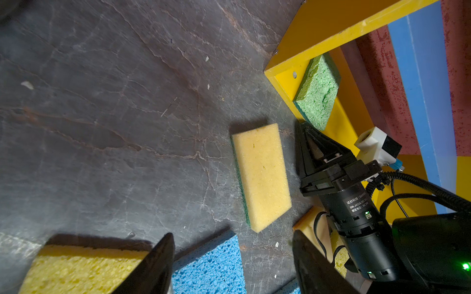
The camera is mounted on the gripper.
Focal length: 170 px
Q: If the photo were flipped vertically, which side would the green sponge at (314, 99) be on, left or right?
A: right
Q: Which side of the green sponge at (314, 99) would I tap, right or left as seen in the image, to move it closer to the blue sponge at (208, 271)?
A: right
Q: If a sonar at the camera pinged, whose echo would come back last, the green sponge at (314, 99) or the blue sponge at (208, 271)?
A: the green sponge
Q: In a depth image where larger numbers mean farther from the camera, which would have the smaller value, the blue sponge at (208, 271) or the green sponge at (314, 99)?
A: the blue sponge
